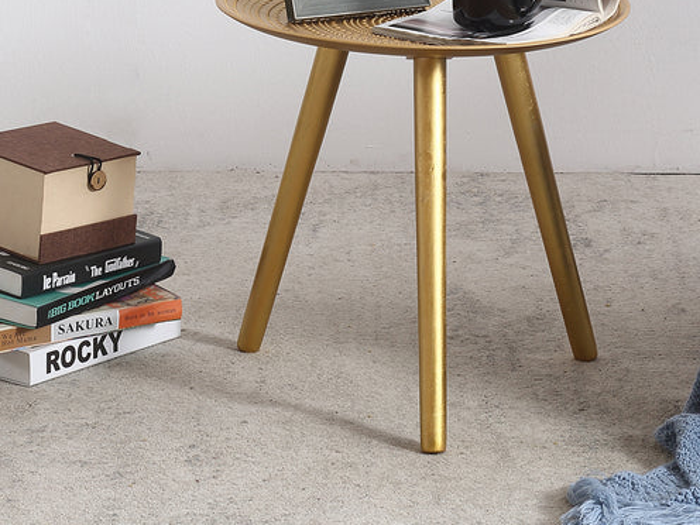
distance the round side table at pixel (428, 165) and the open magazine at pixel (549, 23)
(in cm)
The distance of the round side table at pixel (428, 165) from the open magazine at pixel (549, 23) is about 19 cm.
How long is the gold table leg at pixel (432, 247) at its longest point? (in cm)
From one end to the other, the gold table leg at pixel (432, 247) is roughly 40 cm.
